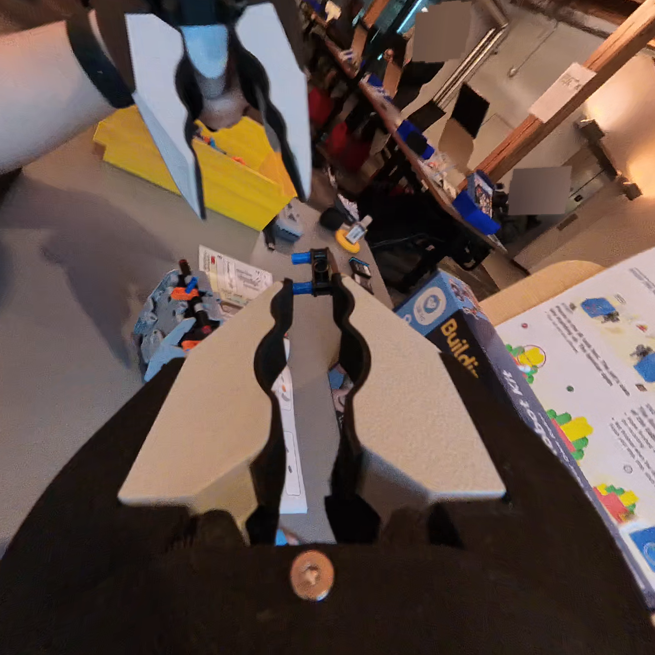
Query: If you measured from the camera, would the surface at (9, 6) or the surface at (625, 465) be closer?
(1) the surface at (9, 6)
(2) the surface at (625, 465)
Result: 2
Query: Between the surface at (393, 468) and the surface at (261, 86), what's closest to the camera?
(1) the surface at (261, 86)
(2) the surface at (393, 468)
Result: 2
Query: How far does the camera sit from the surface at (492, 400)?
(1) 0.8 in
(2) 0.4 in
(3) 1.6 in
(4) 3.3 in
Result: 4
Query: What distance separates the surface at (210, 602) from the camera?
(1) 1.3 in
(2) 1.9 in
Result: 2
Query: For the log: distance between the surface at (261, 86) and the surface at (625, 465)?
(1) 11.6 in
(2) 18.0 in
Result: 2
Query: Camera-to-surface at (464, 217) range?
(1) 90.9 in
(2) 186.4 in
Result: 1
